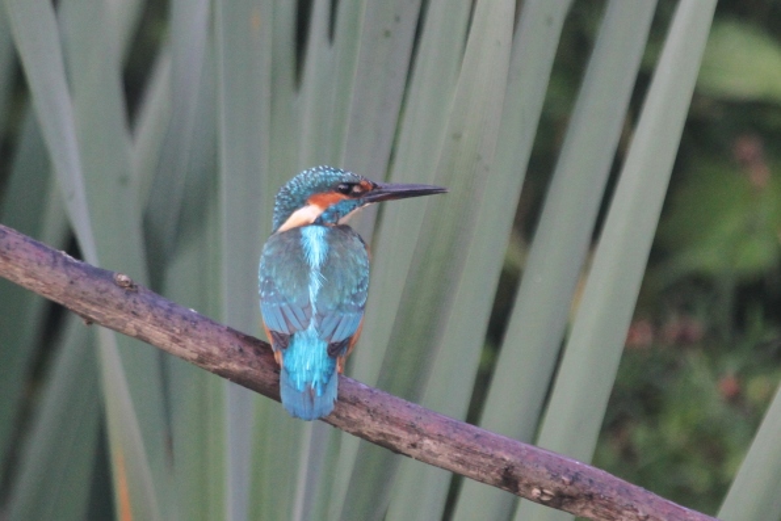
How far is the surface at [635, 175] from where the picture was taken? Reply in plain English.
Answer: Around 622 mm.
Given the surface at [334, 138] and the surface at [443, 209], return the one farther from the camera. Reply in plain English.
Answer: the surface at [334, 138]
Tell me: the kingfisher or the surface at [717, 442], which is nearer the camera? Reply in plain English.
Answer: That would be the kingfisher.
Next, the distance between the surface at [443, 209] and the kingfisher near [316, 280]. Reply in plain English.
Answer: 137 mm
